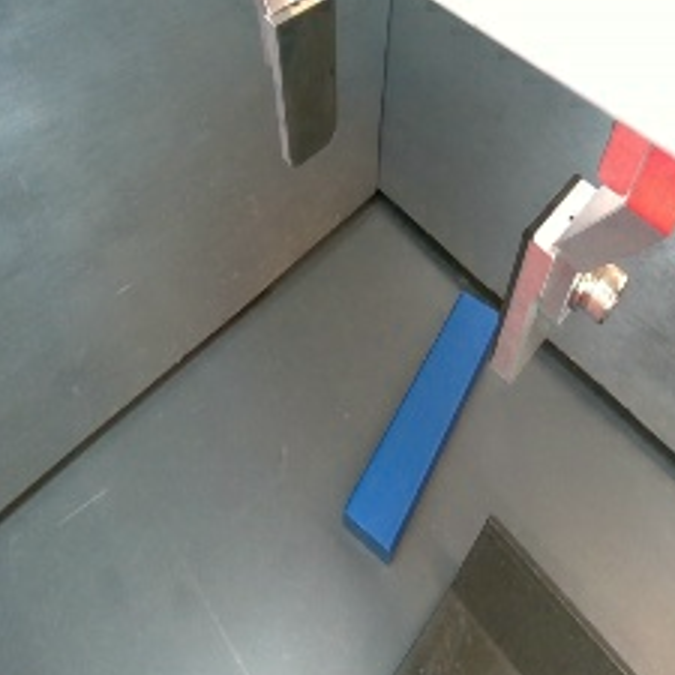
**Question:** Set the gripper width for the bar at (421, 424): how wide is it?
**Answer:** Around 1.3 inches across.

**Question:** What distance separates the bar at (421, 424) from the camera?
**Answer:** Around 11.5 inches.

